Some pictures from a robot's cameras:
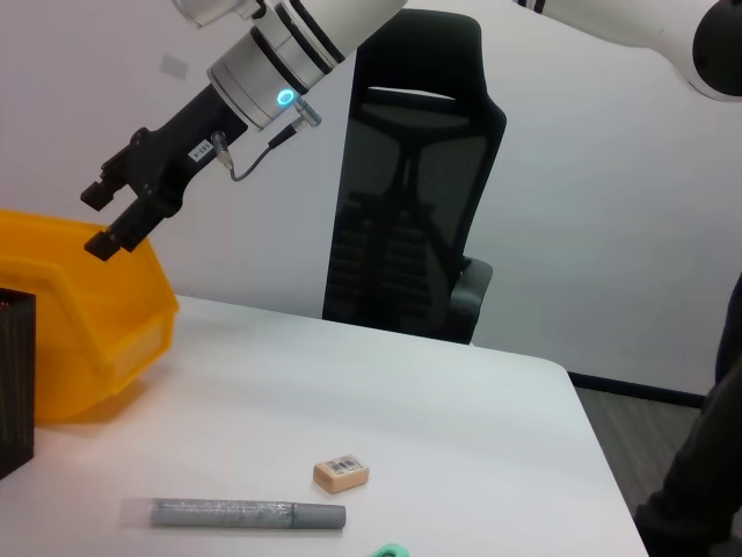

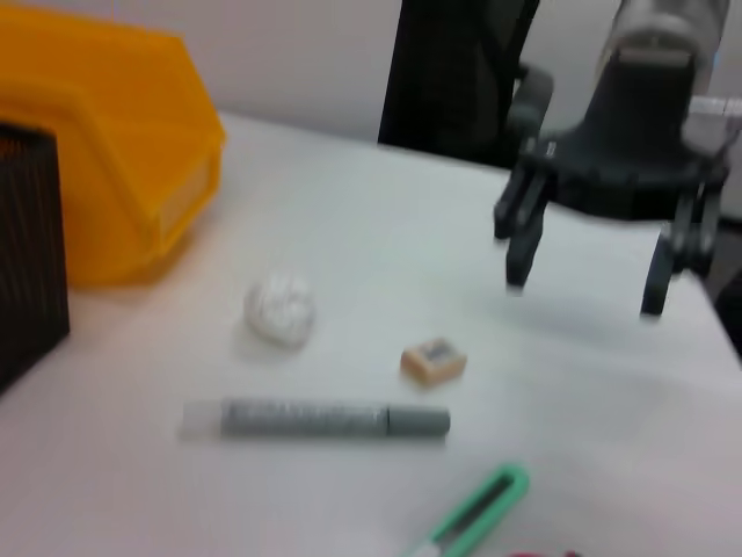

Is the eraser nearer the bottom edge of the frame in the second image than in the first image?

no

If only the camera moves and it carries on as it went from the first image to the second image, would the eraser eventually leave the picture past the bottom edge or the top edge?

the top edge

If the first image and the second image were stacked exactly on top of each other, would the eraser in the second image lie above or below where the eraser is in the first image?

above

